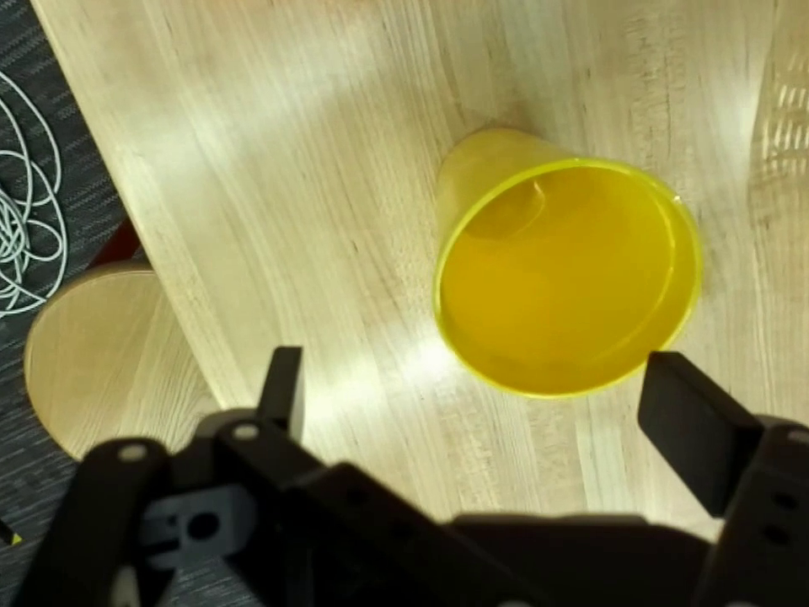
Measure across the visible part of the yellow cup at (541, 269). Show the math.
Actual span ≈ 8.7 cm
Edges: (440, 237), (688, 316)
Apparent span = √((688 − 440)² + (316 − 237)²) = 260 px
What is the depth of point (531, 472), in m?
0.398
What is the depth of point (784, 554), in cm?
7.9
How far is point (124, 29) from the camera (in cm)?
29.1
